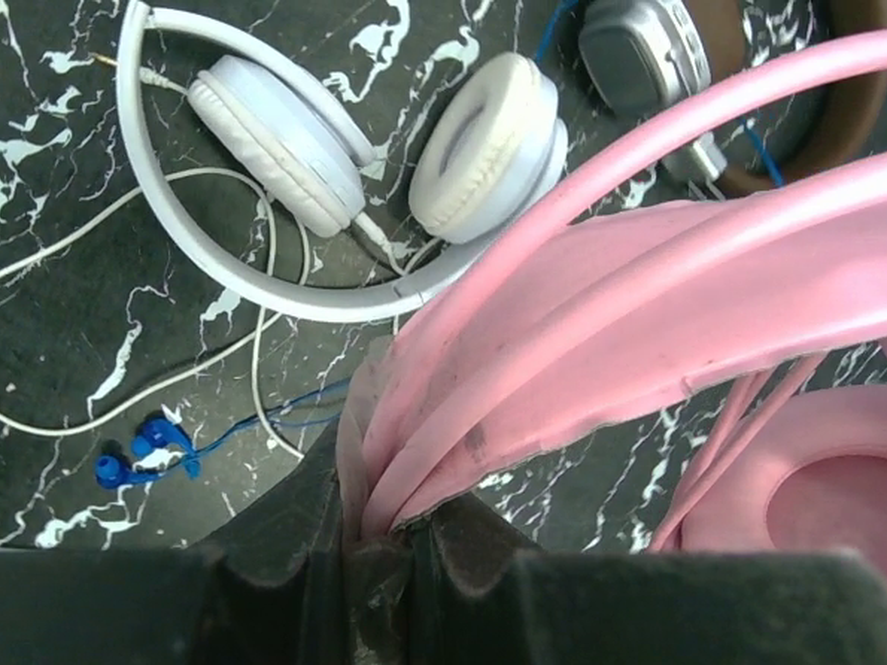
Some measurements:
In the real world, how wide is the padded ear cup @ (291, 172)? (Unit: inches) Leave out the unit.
1.3

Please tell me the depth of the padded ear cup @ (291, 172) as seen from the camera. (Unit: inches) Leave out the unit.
10.5

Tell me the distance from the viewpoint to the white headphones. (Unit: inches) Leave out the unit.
11.1

